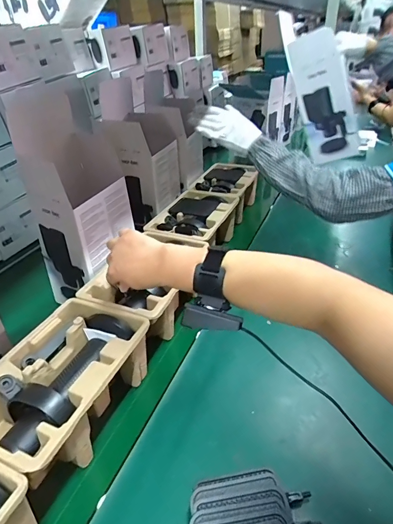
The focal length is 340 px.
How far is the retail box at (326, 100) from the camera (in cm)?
90.9
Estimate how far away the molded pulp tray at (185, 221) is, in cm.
81.2
